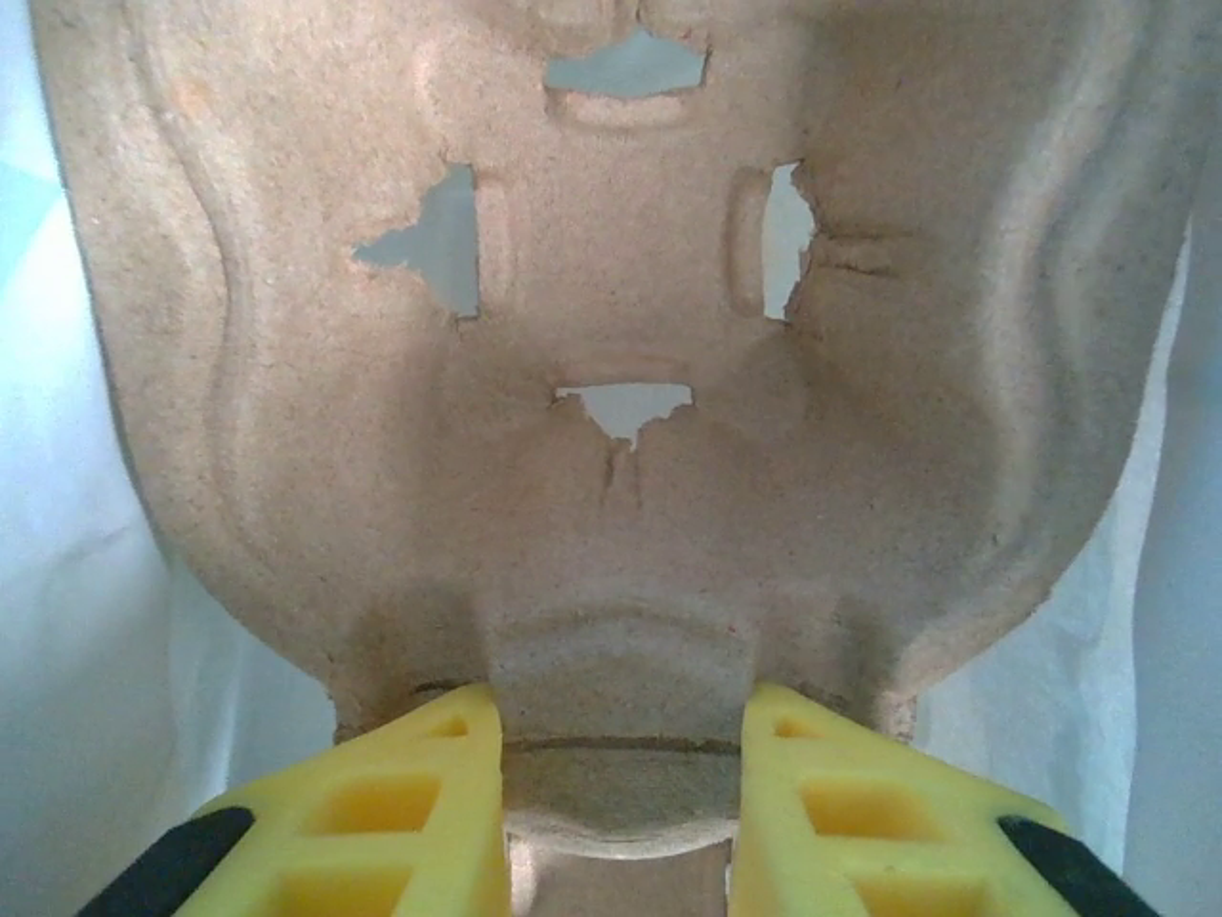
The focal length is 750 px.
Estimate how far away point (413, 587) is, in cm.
9.1
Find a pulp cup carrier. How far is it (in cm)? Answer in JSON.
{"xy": [611, 287], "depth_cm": 11.2}
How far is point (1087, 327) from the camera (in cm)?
7.2
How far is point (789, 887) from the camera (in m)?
0.06
